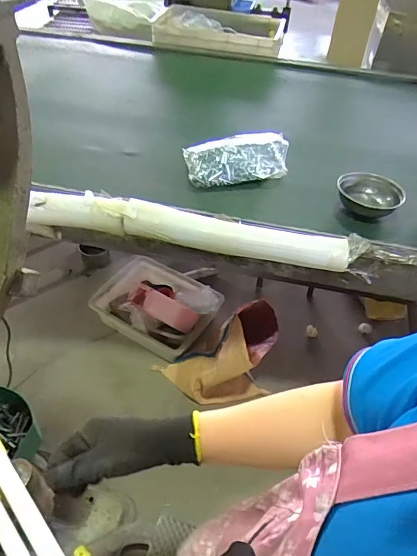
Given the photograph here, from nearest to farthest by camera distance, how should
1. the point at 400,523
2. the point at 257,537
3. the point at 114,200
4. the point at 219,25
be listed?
the point at 400,523 → the point at 257,537 → the point at 114,200 → the point at 219,25

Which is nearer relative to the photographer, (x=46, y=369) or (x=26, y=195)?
(x=26, y=195)

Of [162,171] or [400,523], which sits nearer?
[400,523]

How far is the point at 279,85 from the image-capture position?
5.592 ft

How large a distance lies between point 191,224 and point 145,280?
3.783 ft

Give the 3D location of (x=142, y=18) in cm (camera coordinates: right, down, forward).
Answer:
(-37.5, -147.0, 235.8)

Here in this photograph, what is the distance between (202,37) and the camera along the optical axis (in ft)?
5.742

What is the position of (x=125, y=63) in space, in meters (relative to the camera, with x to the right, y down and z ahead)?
(-0.326, -0.839, 1.626)

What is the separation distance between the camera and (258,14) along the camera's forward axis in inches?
81.76

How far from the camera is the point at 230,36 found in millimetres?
1841

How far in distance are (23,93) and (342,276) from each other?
78.8 centimetres

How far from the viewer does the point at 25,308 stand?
5.363 feet

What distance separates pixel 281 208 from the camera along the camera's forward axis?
1080 mm

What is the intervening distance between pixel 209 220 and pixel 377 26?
2.187 m

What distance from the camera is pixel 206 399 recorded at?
1.633 m

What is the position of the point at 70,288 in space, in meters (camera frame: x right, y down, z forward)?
(-0.602, 0.044, 1.817)

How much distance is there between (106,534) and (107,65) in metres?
1.625

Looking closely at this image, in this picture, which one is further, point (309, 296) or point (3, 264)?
point (309, 296)

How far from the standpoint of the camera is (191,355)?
1.700 metres

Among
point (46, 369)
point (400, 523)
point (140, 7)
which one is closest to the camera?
point (400, 523)

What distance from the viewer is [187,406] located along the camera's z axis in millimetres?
1957

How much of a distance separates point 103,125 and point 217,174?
1.449 feet

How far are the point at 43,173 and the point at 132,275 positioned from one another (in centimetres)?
98.8
